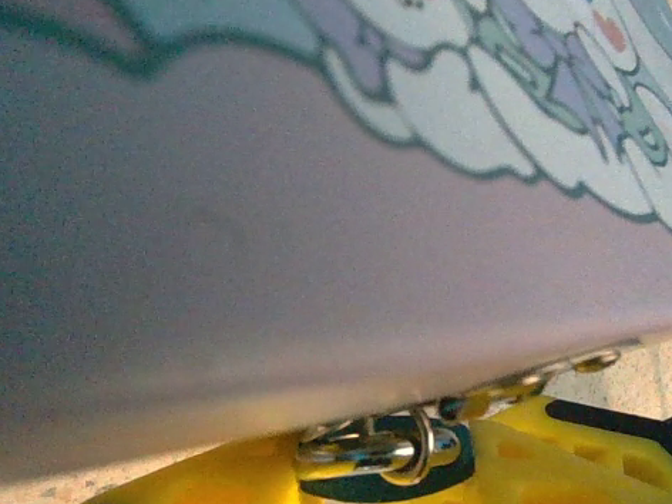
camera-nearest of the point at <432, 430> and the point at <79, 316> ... the point at <79, 316>
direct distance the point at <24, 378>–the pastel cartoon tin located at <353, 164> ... 2.6 cm
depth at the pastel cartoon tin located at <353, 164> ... 4.3 cm
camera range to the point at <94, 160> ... 3.4 cm
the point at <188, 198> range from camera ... 3.7 cm
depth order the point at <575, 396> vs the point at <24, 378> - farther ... the point at <575, 396>
